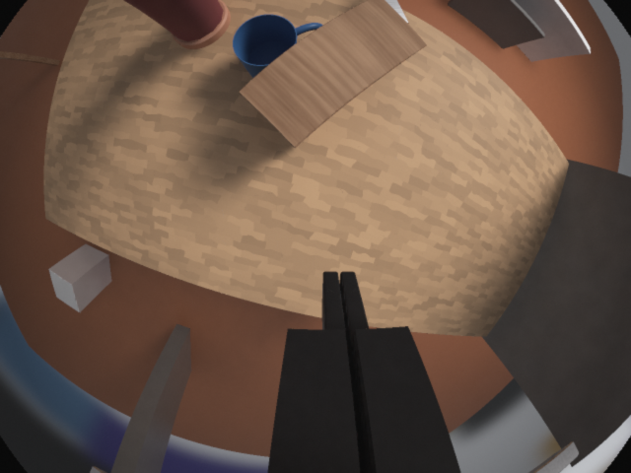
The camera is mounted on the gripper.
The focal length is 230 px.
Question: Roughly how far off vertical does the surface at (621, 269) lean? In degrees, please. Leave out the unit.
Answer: 0

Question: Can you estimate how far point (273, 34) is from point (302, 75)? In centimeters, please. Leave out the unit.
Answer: 13.3

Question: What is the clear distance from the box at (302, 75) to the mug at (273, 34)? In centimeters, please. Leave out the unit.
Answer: 0.7

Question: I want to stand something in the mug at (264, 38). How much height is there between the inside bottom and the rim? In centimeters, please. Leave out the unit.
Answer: 7.5

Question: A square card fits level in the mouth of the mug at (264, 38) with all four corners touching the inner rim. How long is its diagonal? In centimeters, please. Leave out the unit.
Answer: 6.8

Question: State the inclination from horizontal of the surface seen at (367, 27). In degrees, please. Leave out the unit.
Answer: 0

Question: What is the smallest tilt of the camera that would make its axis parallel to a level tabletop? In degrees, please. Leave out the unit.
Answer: 68

